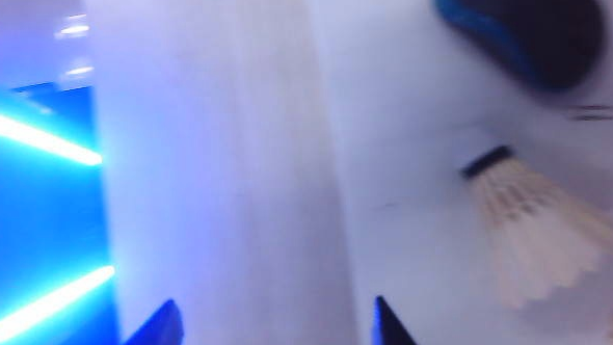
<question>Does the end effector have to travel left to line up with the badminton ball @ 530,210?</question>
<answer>No</answer>
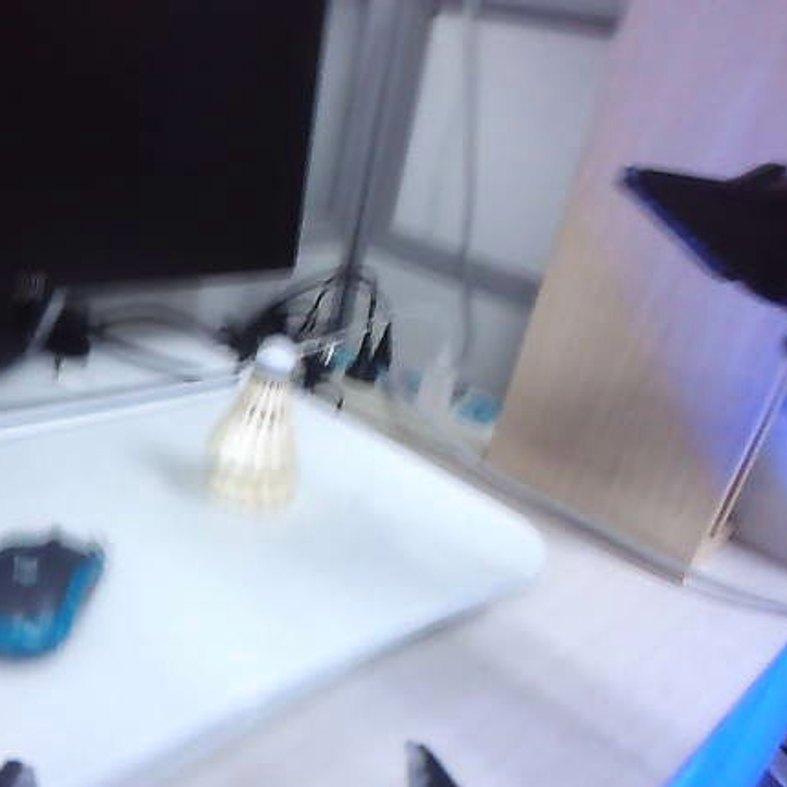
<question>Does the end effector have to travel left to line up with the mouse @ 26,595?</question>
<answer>Yes</answer>
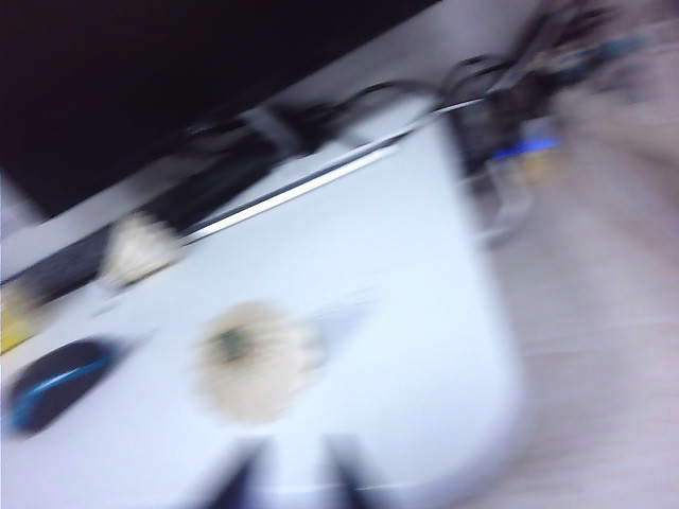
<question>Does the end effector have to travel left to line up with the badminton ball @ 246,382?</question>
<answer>Yes</answer>
